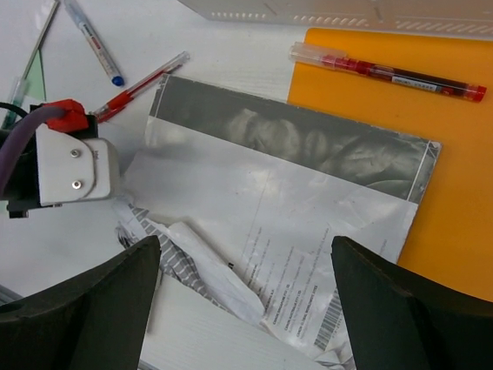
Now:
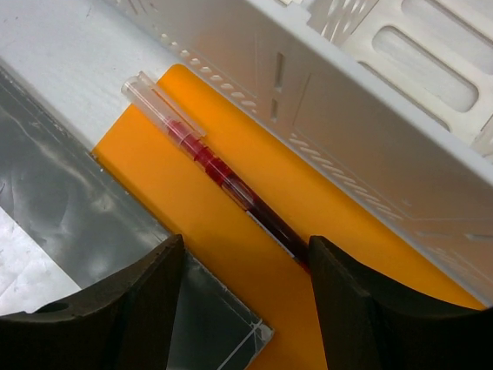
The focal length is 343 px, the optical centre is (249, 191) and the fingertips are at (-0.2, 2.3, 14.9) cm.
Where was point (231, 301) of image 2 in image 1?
[403, 137]
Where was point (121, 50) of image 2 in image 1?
[275, 42]
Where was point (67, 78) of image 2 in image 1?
[255, 74]
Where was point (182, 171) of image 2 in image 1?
[342, 81]
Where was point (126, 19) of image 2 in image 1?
[269, 24]
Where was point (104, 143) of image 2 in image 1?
[291, 94]
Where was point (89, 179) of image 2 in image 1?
[295, 115]
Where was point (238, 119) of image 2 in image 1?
[360, 35]
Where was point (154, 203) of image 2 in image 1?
[332, 110]
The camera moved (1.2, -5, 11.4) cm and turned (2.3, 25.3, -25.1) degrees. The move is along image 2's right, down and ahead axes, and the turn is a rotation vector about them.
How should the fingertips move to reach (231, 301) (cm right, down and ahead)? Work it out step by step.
Same point in image 1: (403, 137)
Lens distortion: small
Corrected for the turn = (403, 137) rotated by (-2.3, -25.3, 25.1) degrees = (251, 188)
Shift in y = 188 - 301 = -113 px
Pixels from centre = 188 - 191 = -3 px
Depth = (focal length * move down - pixels from centre * move ahead) / shift = (343 * (-5) - (-3) * 11.4) / (-113) = (-1715 - (-34.2)) / (-113) = -1680.8 / (-113) = 14.9 cm
Right of the camera = (x - centre x) * depth / focal length = (231 - 249) * 14.9 / 343 = -0.8 cm
Down from the camera = (y - centre y) * depth / focal length = (301 - 191) * 14.9 / 343 = 4.8 cm
Offset = (right, down, depth) - fingertips = (-0.8, 4.8, 14.9) - (-0.2, 2.3, 14.9) = (-0.6, 2.5, 0.0) cm
Between the fingers? maybe
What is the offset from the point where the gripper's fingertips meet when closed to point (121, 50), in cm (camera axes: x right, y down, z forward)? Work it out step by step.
Same point in image 1: (275, 42)
Lens distortion: small
Corrected for the turn = (275, 42) rotated by (-2.3, -25.3, 25.1) degrees = (185, 47)
Shift in x = 185 - 121 = 64 px
Pixels from centre = 185 - 249 = -64 px
Depth = (focal length * move right - pixels from centre * move ahead) / shift = (343 * 1.2 - (-64) * 11.4) / 64 = (411.6 - (-729.6)) / 64 = 1141.2 / 64 = 17.8 cm
Right of the camera = (x - centre x) * depth / focal length = (121 - 249) * 17.8 / 343 = -6.6 cm
Down from the camera = (y - centre y) * depth / focal length = (50 - 191) * 17.8 / 343 = -7.3 cm
Offset = (right, down, depth) - fingertips = (-6.6, -7.3, 17.8) - (-0.2, 2.3, 14.9) = (-6.4, -9.6, 2.9) cm
Between the fingers? no
